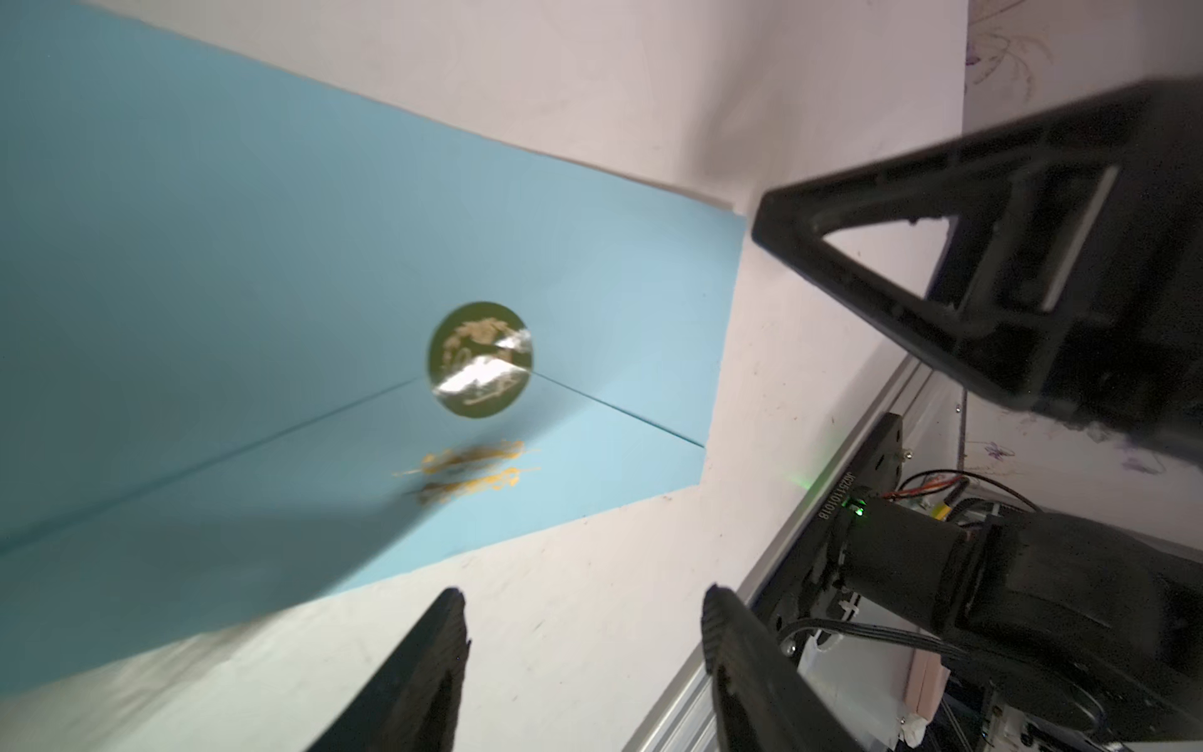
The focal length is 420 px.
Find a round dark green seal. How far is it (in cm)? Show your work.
Pixel: (482, 356)
Opposite edges: (480, 302), (480, 417)
Apparent size = 417 − 302 = 115 px
Physical size ≈ 3.0 cm
Depth = focal length × physical size ÷ apparent size = 420 × 3.0 ÷ 115 = 11.0 cm
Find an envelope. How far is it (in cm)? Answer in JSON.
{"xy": [252, 230], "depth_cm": 8.3}
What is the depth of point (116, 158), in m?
0.071
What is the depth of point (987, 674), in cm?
21.8
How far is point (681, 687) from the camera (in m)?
0.216
